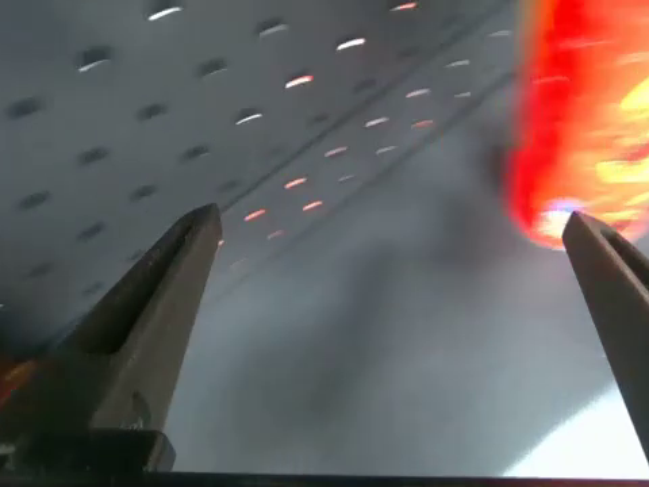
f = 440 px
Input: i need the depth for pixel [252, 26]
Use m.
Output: approximately 0.147 m
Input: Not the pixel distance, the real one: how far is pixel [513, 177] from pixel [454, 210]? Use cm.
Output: approximately 3.4 cm
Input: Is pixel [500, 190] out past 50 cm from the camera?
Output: no
